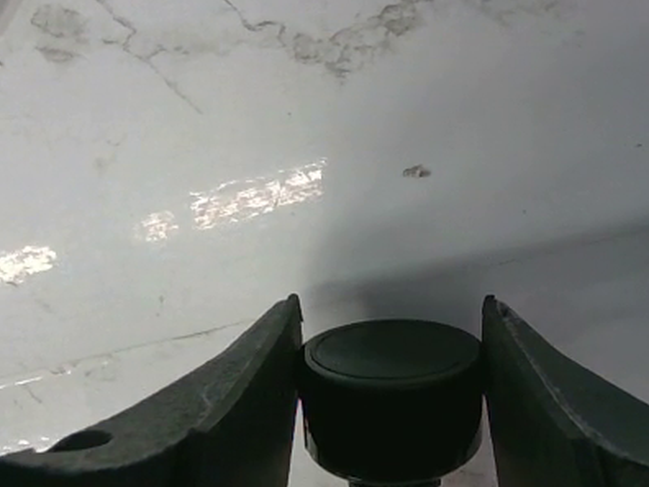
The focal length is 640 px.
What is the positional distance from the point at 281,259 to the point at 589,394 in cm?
8.8

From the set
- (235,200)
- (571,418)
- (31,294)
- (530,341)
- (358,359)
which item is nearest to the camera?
(571,418)

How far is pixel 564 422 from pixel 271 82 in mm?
97

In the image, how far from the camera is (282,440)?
0.410 feet

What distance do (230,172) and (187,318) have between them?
0.04 meters

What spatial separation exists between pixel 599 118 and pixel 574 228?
0.03 meters

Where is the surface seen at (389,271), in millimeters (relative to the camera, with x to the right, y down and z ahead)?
(16, 7, 155)

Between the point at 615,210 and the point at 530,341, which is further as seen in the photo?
the point at 615,210

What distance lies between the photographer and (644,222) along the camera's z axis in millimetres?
138

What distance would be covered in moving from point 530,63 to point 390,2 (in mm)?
32

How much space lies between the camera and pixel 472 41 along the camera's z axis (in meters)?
0.13

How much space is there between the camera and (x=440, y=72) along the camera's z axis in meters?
0.14

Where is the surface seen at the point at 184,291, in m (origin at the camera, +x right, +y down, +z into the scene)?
(-0.035, 0.012, 0.168)

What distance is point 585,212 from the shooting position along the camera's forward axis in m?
0.14

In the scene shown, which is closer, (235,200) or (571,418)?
(571,418)

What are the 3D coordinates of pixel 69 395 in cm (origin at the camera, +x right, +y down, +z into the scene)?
(-7.1, 4.3, 18.9)

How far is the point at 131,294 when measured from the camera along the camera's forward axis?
172 millimetres

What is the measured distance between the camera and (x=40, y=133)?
0.522ft

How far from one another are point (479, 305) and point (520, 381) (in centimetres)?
5.5

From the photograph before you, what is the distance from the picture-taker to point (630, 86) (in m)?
0.13

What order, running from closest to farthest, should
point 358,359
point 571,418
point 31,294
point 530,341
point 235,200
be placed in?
point 571,418 → point 530,341 → point 358,359 → point 235,200 → point 31,294

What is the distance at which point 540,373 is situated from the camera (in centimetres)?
9.7

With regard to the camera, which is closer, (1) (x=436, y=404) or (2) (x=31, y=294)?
(1) (x=436, y=404)
